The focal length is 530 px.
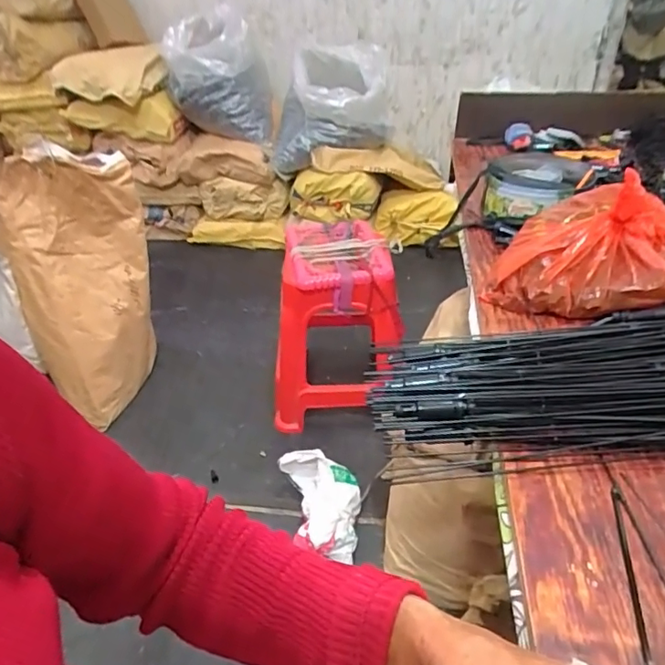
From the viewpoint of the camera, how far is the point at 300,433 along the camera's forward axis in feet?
5.173

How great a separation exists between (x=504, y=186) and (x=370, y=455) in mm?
858

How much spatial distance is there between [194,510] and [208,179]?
2.317 metres

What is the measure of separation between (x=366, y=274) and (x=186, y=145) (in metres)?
1.598

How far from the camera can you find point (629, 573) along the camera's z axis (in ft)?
1.375

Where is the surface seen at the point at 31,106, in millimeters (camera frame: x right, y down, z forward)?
(-1330, -999, 2328)

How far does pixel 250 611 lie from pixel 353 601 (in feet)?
0.249

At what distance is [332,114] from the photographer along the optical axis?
2.282 metres

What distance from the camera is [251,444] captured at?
63.18 inches

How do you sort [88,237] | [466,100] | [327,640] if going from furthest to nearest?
1. [88,237]
2. [466,100]
3. [327,640]

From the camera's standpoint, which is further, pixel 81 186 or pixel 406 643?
pixel 81 186

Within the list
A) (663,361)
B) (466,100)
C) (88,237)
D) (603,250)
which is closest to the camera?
(663,361)

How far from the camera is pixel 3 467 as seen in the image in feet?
0.676

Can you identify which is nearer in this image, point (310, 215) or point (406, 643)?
point (406, 643)

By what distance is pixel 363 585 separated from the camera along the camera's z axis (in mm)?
293

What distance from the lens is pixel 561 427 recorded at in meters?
0.518

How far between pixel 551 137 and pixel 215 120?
1.557 metres

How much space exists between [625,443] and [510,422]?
0.109m

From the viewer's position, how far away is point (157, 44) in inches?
91.84

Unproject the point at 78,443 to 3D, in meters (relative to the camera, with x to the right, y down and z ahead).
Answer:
(-0.132, 0.058, 0.274)

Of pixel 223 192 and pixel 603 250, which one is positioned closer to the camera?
pixel 603 250

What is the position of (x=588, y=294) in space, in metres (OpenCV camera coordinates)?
(0.327, -0.048, 0.672)

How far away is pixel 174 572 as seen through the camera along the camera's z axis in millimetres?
341
